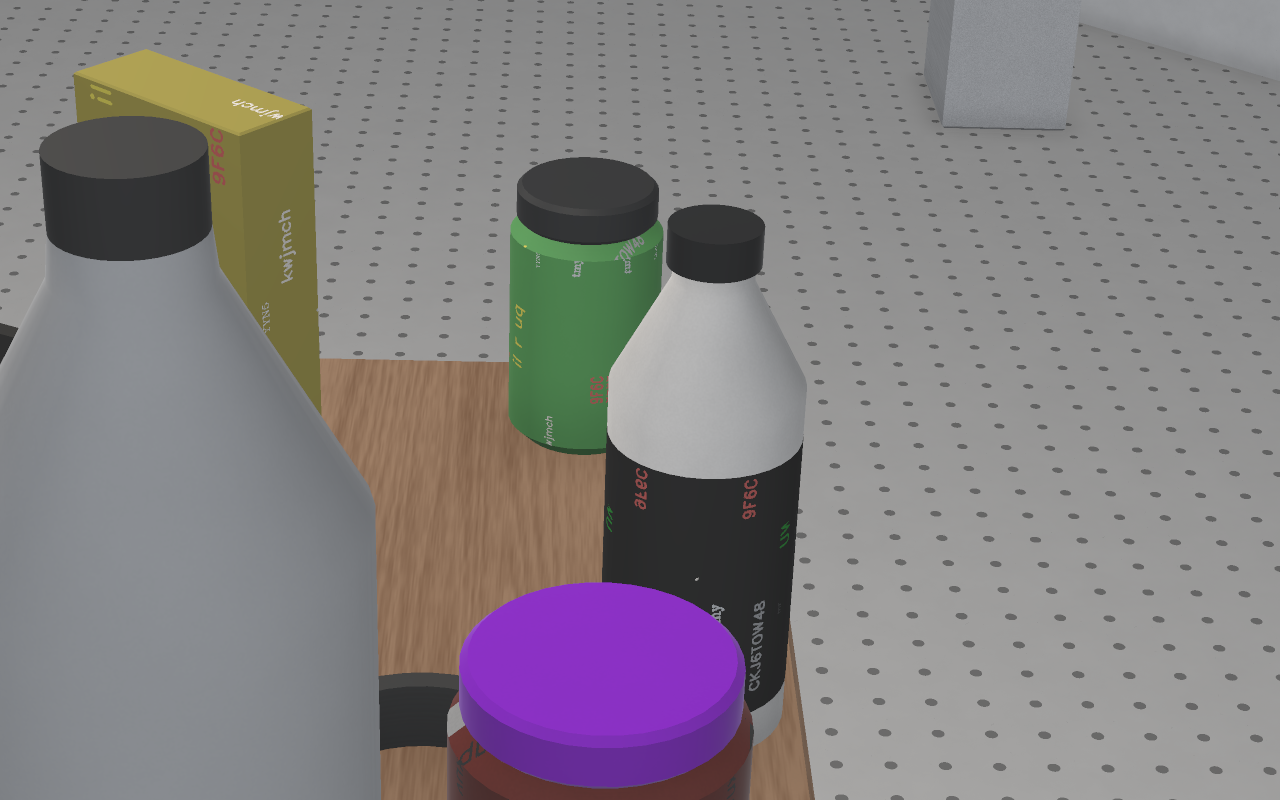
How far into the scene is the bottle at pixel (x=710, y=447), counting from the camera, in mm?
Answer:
740 millimetres
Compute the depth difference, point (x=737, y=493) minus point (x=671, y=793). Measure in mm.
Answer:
188 millimetres
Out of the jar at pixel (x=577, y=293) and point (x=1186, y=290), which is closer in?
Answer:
the jar at pixel (x=577, y=293)
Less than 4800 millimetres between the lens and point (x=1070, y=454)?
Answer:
yes
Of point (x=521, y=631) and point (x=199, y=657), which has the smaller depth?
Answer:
point (x=199, y=657)
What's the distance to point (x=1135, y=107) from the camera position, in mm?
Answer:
3546 millimetres
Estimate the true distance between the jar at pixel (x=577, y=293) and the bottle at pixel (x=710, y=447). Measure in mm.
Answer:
205 millimetres
